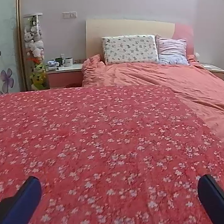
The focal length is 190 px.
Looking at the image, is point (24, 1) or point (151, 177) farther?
point (24, 1)

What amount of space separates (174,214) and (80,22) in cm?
239.4

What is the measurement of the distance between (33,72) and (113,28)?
1109 millimetres

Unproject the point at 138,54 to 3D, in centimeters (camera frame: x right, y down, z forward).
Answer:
(30.2, -67.8, 215.4)

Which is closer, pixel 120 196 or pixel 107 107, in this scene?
pixel 120 196

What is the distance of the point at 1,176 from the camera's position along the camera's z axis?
265mm

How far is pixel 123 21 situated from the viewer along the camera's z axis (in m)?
2.186

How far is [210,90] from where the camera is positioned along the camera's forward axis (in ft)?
4.723

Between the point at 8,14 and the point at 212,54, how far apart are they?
2.845 m

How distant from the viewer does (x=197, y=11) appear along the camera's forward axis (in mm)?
2269

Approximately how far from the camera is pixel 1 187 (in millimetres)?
242

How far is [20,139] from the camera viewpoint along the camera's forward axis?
36.3 cm

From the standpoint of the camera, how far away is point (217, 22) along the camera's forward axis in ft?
7.753

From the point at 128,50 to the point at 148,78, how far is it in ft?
2.136

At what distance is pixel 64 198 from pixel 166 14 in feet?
8.575

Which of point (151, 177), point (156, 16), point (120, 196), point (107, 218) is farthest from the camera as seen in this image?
point (156, 16)

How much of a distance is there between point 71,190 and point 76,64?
2.146 metres

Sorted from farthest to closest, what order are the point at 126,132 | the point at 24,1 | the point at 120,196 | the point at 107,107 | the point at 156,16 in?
1. the point at 156,16
2. the point at 24,1
3. the point at 107,107
4. the point at 126,132
5. the point at 120,196

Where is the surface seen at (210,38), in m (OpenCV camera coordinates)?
(1.468, -1.150, 2.467)

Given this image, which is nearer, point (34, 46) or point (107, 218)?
point (107, 218)

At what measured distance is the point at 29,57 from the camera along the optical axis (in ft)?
6.917

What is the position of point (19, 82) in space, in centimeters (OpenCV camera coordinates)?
(-115.5, -38.2, 216.2)

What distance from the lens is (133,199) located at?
0.236m
